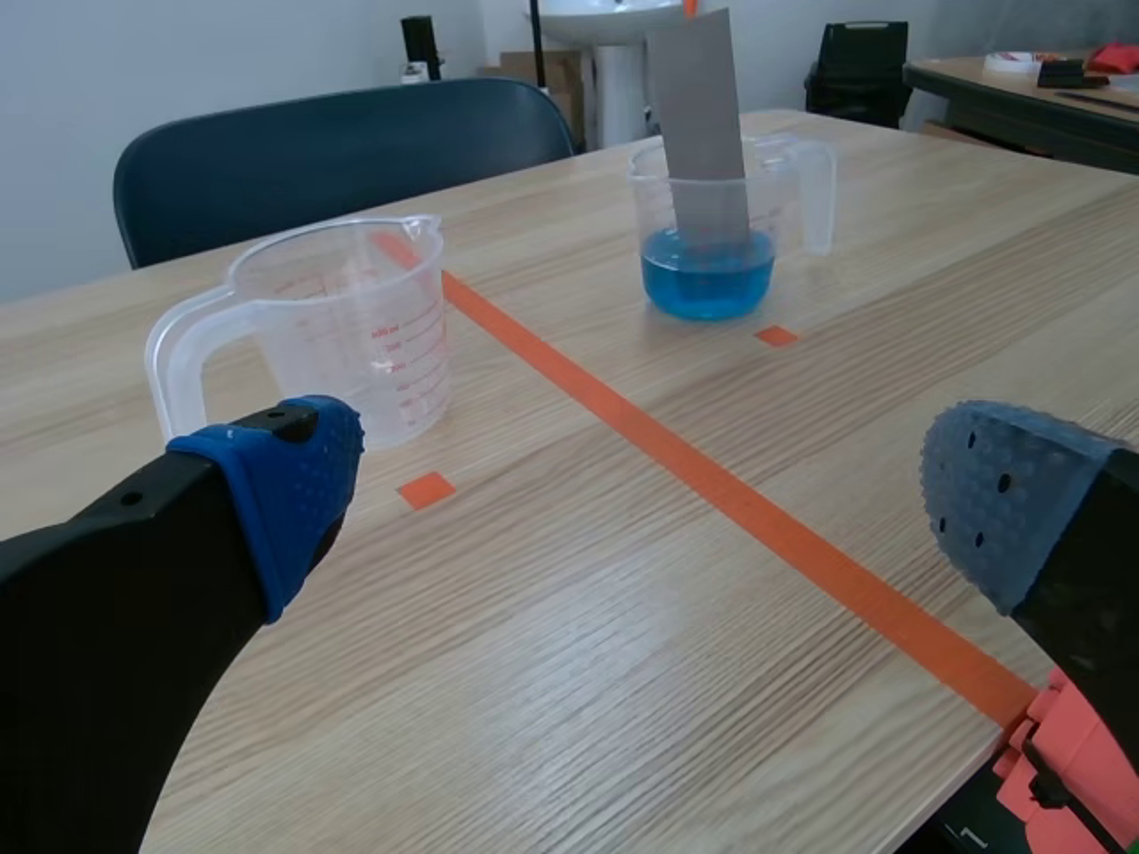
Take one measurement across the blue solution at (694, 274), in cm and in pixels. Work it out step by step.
True span ≈ 7.3 cm
Edges: (642, 273), (769, 276)
Span in the image = √((769 - 642)² + (276 - 273)²) = 127 px
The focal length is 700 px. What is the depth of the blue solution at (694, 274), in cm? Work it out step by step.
Depth = focal length · true span / span in the image = 700 · 7.3 / 127 = 40.2 cm
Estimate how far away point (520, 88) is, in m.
0.722
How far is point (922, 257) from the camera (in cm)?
47.5
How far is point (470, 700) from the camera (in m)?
0.223
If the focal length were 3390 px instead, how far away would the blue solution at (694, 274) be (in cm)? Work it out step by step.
Depth = focal length · true span / span in the image = 3390 · 7.3 / 127 = 194.9 cm
